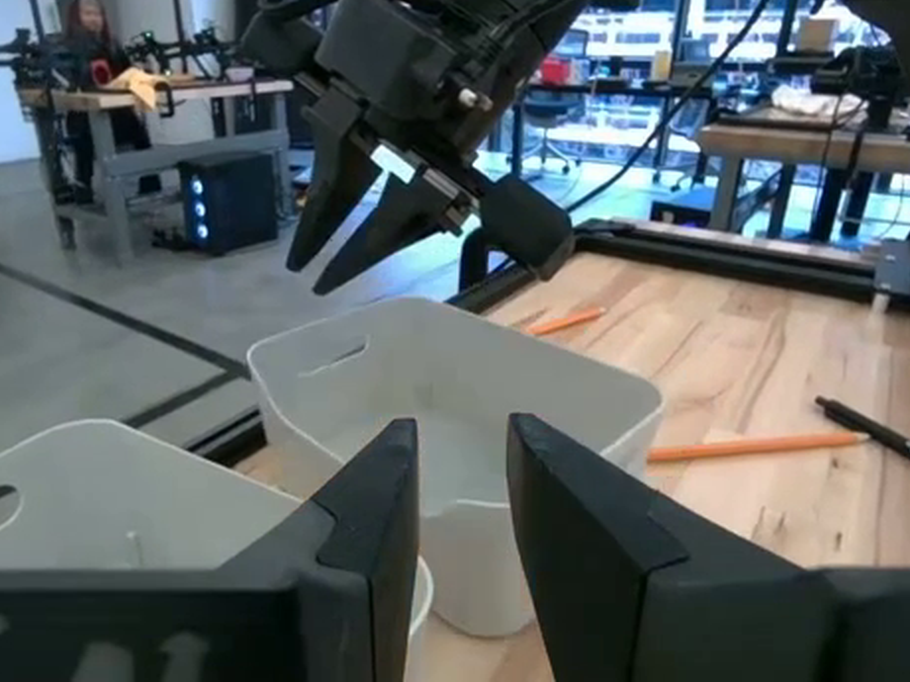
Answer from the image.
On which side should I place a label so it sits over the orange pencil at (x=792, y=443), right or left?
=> right
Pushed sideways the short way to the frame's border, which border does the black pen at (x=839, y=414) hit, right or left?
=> right
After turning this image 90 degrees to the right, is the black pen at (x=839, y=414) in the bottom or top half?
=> bottom
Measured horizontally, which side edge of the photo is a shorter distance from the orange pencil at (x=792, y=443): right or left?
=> right
